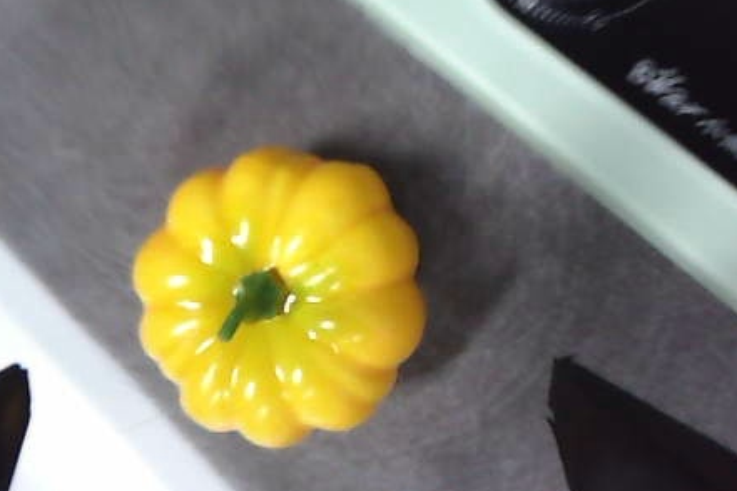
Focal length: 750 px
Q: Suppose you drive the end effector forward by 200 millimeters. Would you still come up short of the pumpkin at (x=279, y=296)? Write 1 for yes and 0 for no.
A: 0
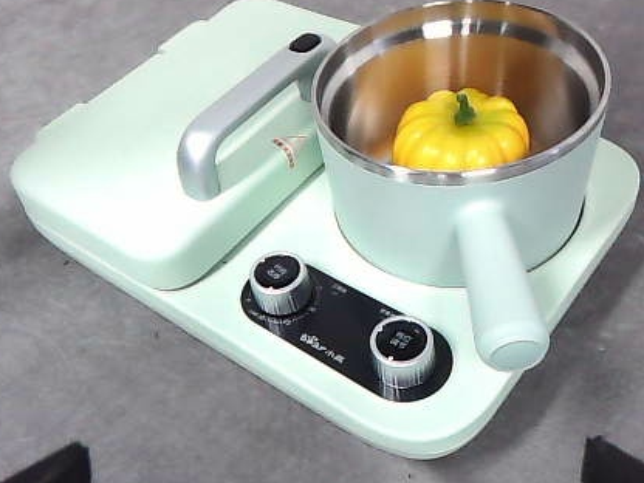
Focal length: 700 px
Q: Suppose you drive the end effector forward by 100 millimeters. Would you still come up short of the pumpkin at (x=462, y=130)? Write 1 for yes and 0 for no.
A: 1
